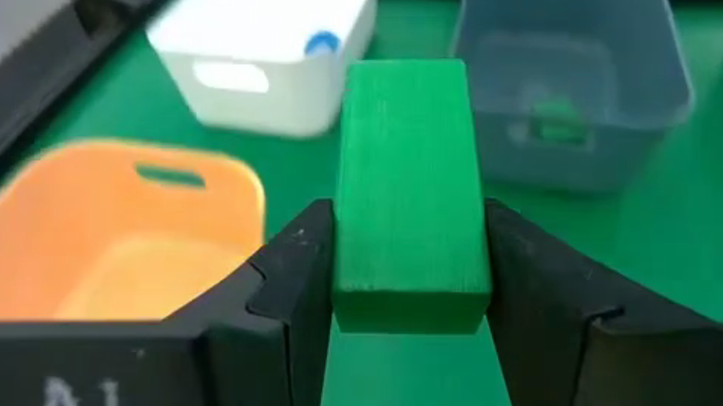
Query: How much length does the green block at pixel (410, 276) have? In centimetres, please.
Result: close to 6.1 cm
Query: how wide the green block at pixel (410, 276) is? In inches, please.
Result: My estimate is 1.2 in.
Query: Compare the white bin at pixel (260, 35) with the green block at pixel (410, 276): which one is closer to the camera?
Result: The green block is nearer the lens.
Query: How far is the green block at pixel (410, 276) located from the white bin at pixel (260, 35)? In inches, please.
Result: Close to 15.9 in.
